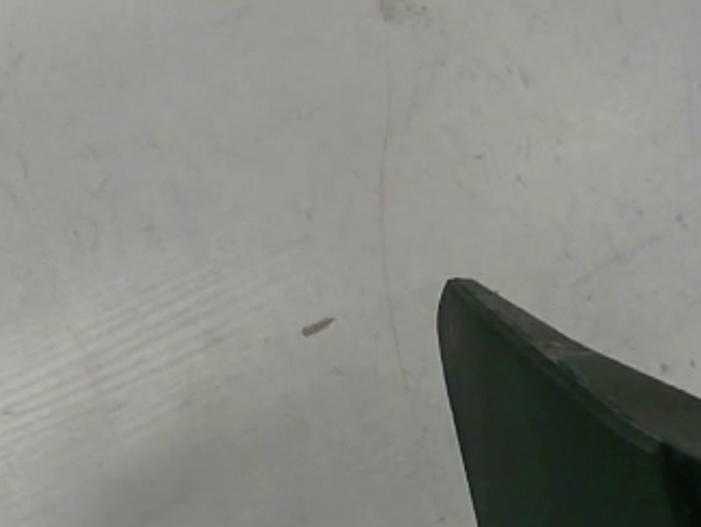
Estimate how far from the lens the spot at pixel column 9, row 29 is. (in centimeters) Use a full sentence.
The camera sees the spot at pixel column 9, row 29 at a depth of 30.1 cm.
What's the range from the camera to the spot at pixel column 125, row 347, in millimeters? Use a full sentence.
The estimated depth of the spot at pixel column 125, row 347 from the camera is 291 mm.
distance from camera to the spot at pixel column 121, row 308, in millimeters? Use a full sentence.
The spot at pixel column 121, row 308 has a depth from the camera of 293 mm.
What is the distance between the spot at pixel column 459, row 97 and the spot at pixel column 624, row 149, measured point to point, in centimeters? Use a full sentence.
The segment joining the spot at pixel column 459, row 97 and the spot at pixel column 624, row 149 has a length of 6.7 cm.
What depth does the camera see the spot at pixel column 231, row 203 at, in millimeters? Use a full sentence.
The spot at pixel column 231, row 203 appears at a camera distance of 307 mm.
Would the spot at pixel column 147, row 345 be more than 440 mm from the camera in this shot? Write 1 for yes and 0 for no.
0
